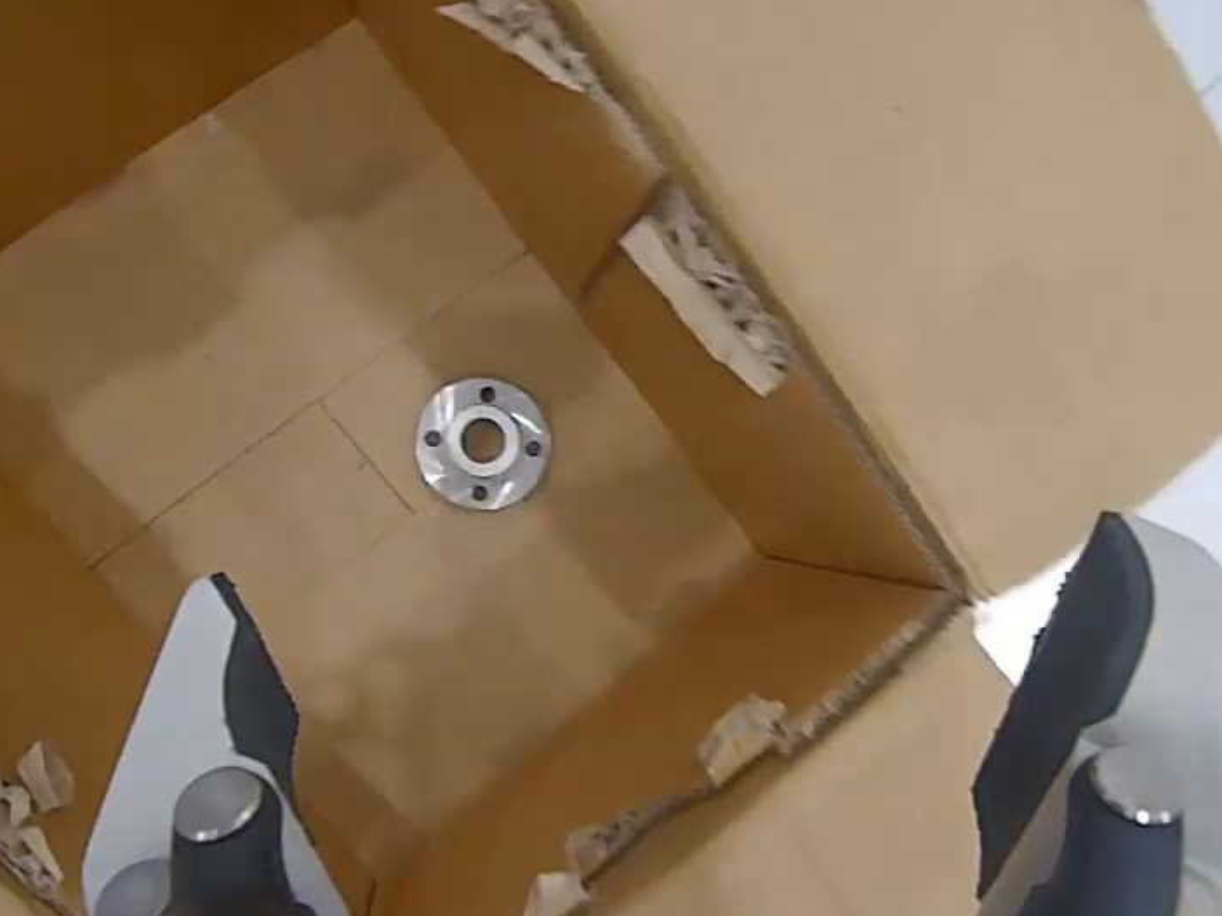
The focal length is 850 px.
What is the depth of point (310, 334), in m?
0.338
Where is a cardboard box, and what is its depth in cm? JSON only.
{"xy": [126, 75], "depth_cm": 27.2}
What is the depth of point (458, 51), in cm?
27.4
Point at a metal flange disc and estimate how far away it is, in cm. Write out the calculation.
Pixel: (482, 445)
Opposite edges: (416, 430), (550, 460)
Span in pixels = sqrt((550 - 416)^2 + (460 - 430)^2) = 137 px
Physical span: about 5.6 cm
Distance from the camera = focal length * physical span / span in pixels = 850 * 5.6 / 137 = 34.7 cm
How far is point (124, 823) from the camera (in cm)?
8.4
